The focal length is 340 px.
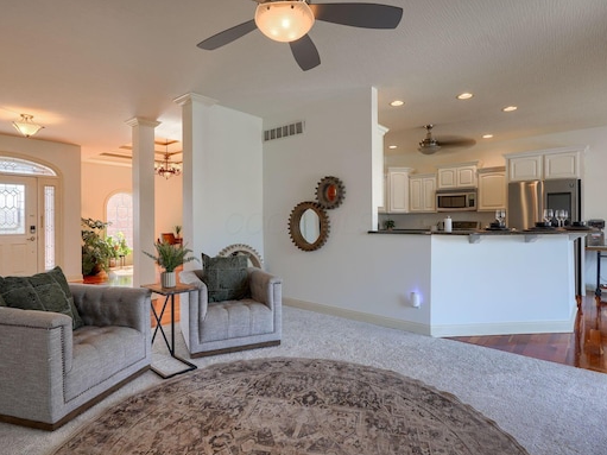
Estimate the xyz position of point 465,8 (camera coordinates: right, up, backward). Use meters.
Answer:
(1.20, 1.63, -2.53)

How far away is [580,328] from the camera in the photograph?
393cm

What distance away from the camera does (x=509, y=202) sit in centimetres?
599

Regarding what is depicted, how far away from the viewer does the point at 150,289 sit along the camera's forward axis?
278 cm

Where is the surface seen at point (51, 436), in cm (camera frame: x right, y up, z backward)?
(-141, -117, -190)

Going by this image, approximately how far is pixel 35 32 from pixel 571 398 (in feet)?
16.3

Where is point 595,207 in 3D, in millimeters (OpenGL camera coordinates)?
(4876, 341, -5739)

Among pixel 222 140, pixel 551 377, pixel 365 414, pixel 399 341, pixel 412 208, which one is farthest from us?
pixel 412 208

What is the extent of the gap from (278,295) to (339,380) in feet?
3.31

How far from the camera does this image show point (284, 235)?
16.4 ft

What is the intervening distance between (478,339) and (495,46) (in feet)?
9.36

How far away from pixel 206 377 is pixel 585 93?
5.33 m

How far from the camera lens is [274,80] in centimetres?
379

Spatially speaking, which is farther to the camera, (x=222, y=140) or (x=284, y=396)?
(x=222, y=140)

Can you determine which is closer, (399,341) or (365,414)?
(365,414)

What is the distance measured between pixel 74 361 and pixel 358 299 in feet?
9.85

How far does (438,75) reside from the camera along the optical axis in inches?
146

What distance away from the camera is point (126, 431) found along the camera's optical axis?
1924mm

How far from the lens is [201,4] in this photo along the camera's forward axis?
245 cm

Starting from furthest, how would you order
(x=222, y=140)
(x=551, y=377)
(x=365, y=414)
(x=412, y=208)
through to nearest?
(x=412, y=208) → (x=222, y=140) → (x=551, y=377) → (x=365, y=414)

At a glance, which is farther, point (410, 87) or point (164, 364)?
point (410, 87)

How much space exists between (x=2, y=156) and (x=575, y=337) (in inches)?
350

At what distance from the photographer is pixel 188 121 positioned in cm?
431
